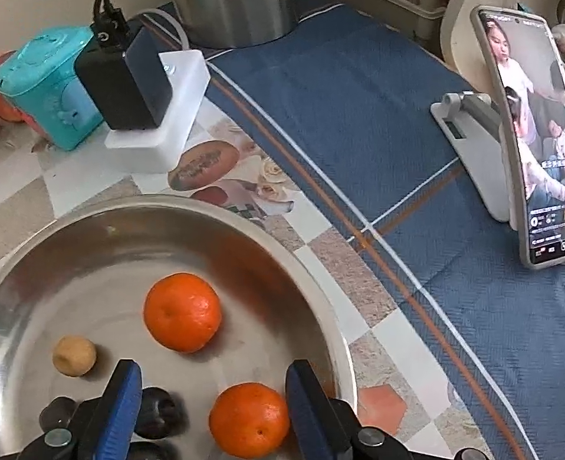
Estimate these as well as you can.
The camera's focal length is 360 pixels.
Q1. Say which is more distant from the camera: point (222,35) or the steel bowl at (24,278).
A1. The farther one is point (222,35).

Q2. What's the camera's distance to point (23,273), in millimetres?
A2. It's roughly 182 millimetres from the lens.

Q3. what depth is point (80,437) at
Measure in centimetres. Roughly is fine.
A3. Roughly 6 centimetres from the viewpoint.

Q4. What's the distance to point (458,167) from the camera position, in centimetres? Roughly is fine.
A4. 24 centimetres or so.

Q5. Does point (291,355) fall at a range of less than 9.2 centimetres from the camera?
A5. no

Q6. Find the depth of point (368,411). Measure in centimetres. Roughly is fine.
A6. 16 centimetres from the camera.

